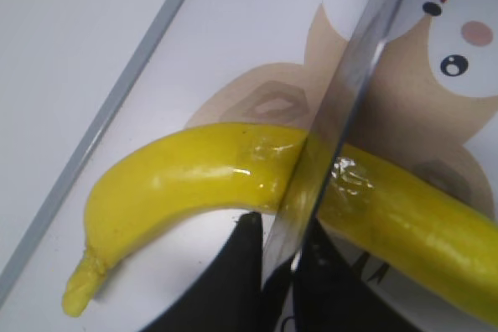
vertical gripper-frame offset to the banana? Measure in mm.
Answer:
12 mm up.
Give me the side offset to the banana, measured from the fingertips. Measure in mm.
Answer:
32 mm to the left.
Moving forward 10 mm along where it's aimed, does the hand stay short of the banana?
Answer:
Yes.
